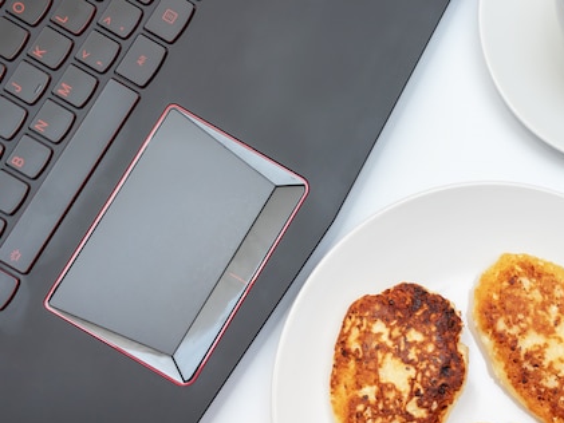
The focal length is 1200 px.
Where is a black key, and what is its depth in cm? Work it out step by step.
Location: (141, 60)
Edge pixels: (129, 79), (156, 43)
Size in the image = √((156 − 129)² + (79 − 43)²) = 45 px
Actual size ≈ 2.0 cm
Distance from the camera = focal length × actual size ÷ size in the image = 1200 × 2.0 ÷ 45 = 53.3 cm
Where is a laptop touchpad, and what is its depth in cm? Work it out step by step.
Location: (177, 246)
Edge pixels: (113, 346), (244, 147)
Size in the image = √((244 − 113)² + (346 − 147)²) = 238 px
Actual size ≈ 10.7 cm
Distance from the camera = focal length × actual size ÷ size in the image = 1200 × 10.7 ÷ 238 = 53.9 cm
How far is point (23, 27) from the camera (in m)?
0.513
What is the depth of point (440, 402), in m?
0.581
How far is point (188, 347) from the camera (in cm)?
54.5
